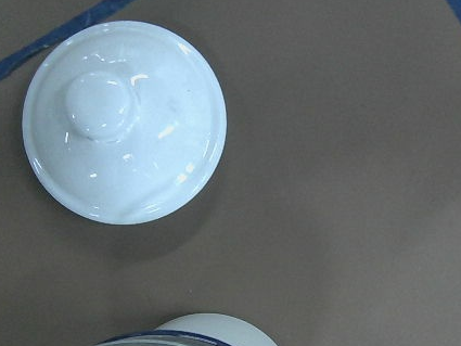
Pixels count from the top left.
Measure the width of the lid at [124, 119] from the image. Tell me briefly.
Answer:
The real width of the lid at [124, 119] is roughly 104 millimeters.
